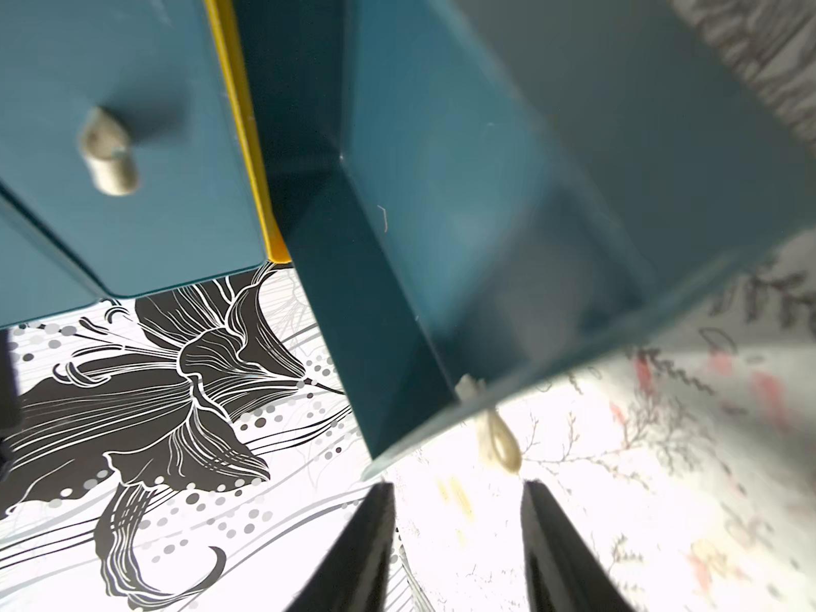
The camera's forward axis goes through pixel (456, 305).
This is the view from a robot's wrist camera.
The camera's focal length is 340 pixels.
**vector from the fingertips to the yellow strip, camera axes (x right, y down, z forward), in cm?**
[-8.2, -11.8, 3.2]

